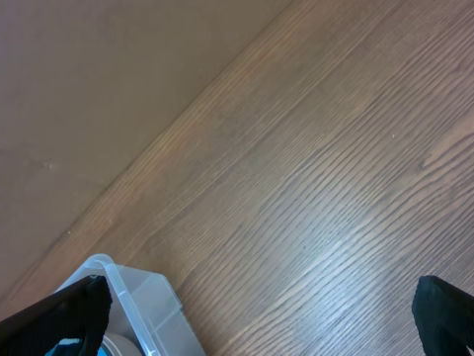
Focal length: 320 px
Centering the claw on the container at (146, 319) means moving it thirteen centimetres to the left and twenty-four centimetres down.
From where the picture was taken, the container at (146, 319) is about thirty-eight centimetres away.
